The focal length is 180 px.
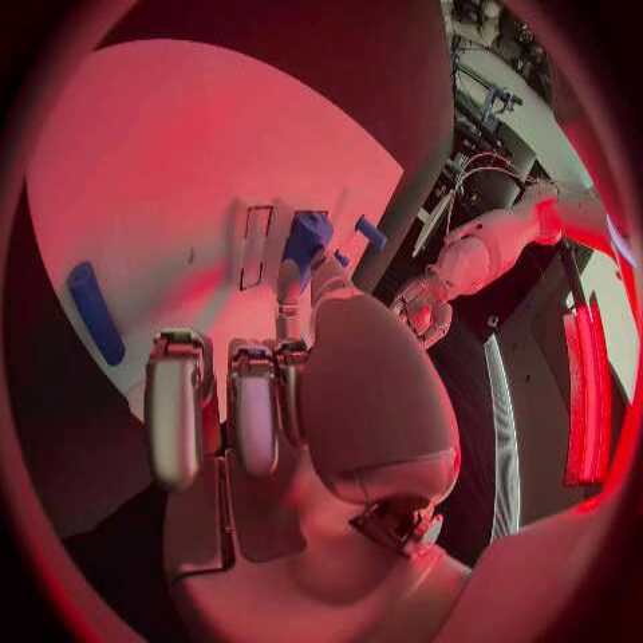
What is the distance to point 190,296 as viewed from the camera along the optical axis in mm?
100

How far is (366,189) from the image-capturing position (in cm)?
19.8

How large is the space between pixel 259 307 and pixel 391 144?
22.8cm

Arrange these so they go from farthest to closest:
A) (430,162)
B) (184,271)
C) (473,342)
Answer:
(473,342), (430,162), (184,271)

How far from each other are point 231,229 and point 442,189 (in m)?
1.670

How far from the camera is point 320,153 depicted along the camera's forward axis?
0.364 feet

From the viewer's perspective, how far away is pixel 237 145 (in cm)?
6.9

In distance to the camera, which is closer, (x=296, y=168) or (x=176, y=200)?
(x=176, y=200)

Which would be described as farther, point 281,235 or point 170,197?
point 281,235

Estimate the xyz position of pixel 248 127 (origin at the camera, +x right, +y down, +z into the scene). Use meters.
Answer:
(-0.034, -0.076, 0.066)

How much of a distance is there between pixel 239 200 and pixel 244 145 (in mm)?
26

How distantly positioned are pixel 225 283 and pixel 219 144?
0.248ft

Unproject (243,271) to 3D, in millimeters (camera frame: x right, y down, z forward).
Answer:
(-55, -29, 127)

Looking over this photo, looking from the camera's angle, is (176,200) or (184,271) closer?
(176,200)

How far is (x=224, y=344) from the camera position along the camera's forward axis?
161 millimetres

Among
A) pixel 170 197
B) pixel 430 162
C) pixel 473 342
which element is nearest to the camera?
pixel 170 197

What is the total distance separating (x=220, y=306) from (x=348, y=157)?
150mm

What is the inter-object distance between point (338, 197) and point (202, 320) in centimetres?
15.1

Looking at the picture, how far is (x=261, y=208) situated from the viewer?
106 millimetres

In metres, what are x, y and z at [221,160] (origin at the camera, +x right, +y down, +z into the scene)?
(-0.046, -0.062, 0.068)

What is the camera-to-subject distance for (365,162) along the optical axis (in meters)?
0.160

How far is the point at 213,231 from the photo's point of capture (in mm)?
88

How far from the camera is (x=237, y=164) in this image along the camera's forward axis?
2.96 inches
